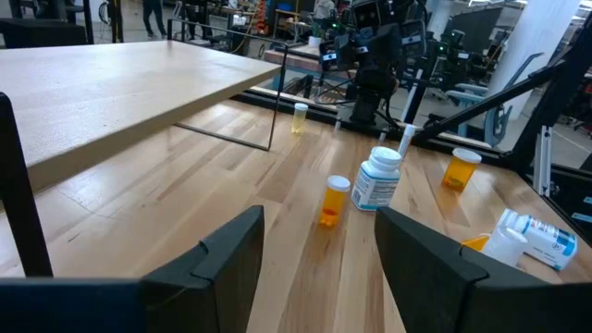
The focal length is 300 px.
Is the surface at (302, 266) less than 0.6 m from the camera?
yes
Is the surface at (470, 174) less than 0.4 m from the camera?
no
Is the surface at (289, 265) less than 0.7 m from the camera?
yes
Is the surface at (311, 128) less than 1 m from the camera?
yes
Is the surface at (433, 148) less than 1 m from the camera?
yes
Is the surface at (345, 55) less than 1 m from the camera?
yes
